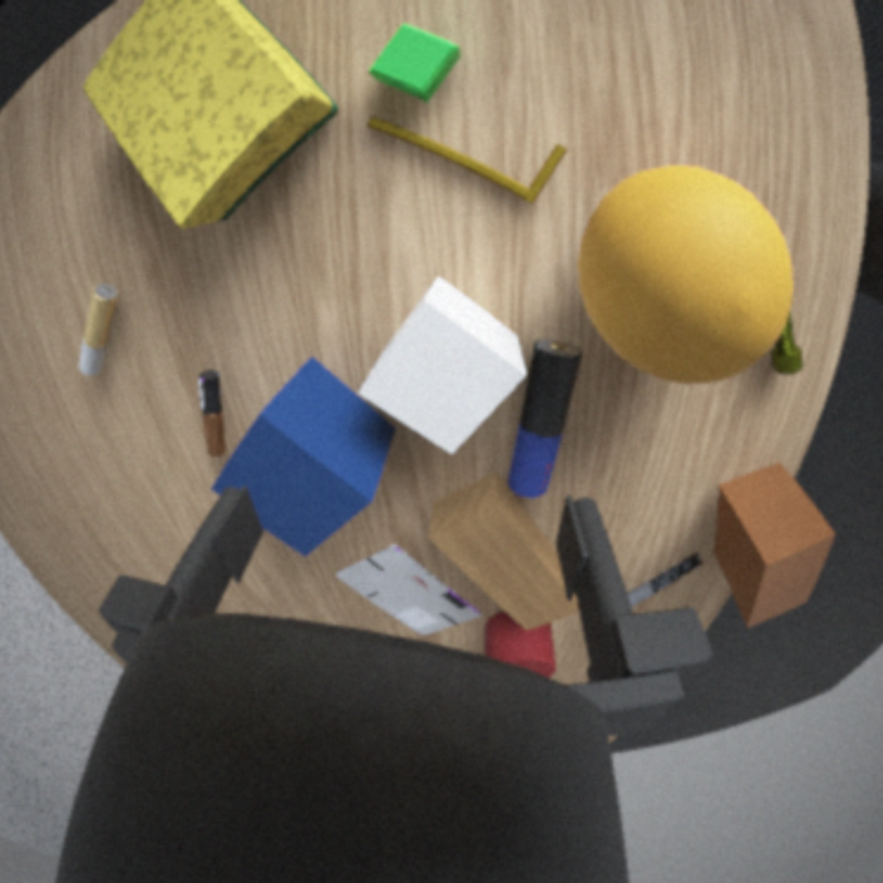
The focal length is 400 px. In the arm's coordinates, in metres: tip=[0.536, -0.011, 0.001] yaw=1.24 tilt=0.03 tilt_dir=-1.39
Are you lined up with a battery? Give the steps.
Battery: at (543, 415)
Spot straight below the gripper: (429, 394)
Gap right in the picture ≈ 0.045 m
Gap up in the picture ≈ 0.003 m
Picture right, in the arm's axes = (cos(yaw), sin(yaw)) = (cos(1.24), sin(1.24)) = (0.325, 0.946)
Picture up, in the arm's axes = (-sin(yaw), cos(yaw)) = (-0.946, 0.325)
Move = gap right · picture right + gap up · picture up = 0.045 · (0.325, 0.946) + 0.003 · (-0.946, 0.325) = (0.012, 0.044) m
Target = tip + move = (0.536, -0.011) + (0.012, 0.044) = (0.548, 0.033) m
Length of the move = √(0.012² + 0.044²) = 0.046 m
Lined up (within 0.02 m)? 0.046 ≥ 0.02, so no
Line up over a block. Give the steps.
Block: at (446, 368)
Spot straight below the gripper: (429, 394)
Gap right in the picture ≈ 0.010 m
Gap up in the picture ≈ 0.028 m
Picture right, in the arm's axes = (cos(yaw), sin(yaw)) = (cos(1.24), sin(1.24)) = (0.325, 0.946)
Picture up, in the arm's axes = (-sin(yaw), cos(yaw)) = (-0.946, 0.325)
Move = gap right · picture right + gap up · picture up = 0.010 · (0.325, 0.946) + 0.028 · (-0.946, 0.325) = (-0.023, 0.019) m
Target = tip + move = (0.536, -0.011) + (-0.023, 0.019) = (0.513, 0.008) m
Length of the move = √((-0.023)² + 0.019²) = 0.030 m
Lined up before the move (within 0.02 m)? 0.030 ≥ 0.02, so no
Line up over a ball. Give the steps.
Ball: at (685, 275)
Spot straight below the gripper: (429, 394)
Gap right in the picture ≈ 0.065 m
Gap up in the picture ≈ 0.066 m
Picture right, in the arm's axes = (cos(yaw), sin(yaw)) = (cos(1.24), sin(1.24)) = (0.325, 0.946)
Picture up, in the arm's axes = (-sin(yaw), cos(yaw)) = (-0.946, 0.325)
Move = gap right · picture right + gap up · picture up = 0.065 · (0.325, 0.946) + 0.066 · (-0.946, 0.325) = (-0.041, 0.083) m
Target = tip + move = (0.536, -0.011) + (-0.041, 0.083) = (0.495, 0.072) m
Length of the move = √((-0.041)² + 0.083²) = 0.093 m
Lined up before the move (within 0.02 m)? 0.093 ≥ 0.02, so no
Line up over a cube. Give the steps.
Cube: at (311, 458)
Spot straight below the gripper: (429, 394)
Gap right in the picture ≈ -0.033 m
Gap up in the picture ≈ 0.001 m
Picture right, in the arm's axes = (cos(yaw), sin(yaw)) = (cos(1.24), sin(1.24)) = (0.325, 0.946)
Picture up, in the arm's axes = (-sin(yaw), cos(yaw)) = (-0.946, 0.325)
Move = gap right · picture right + gap up · picture up = -0.033 · (0.325, 0.946) + 0.001 · (-0.946, 0.325) = (-0.012, -0.031) m
Target = tip + move = (0.536, -0.011) + (-0.012, -0.031) = (0.524, -0.042) m
Length of the move = √((-0.012)² + (-0.031)²) = 0.033 m
Lined up before the move (within 0.02 m)? 0.033 ≥ 0.02, so no
